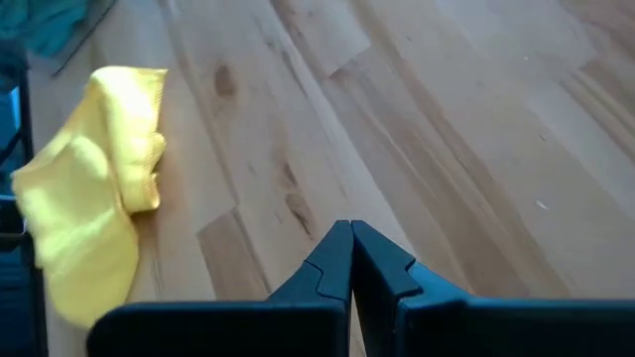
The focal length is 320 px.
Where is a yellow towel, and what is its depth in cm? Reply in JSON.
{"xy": [89, 198], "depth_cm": 24.2}
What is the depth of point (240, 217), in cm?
22.3
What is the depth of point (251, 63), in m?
0.25
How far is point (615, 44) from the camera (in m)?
0.15
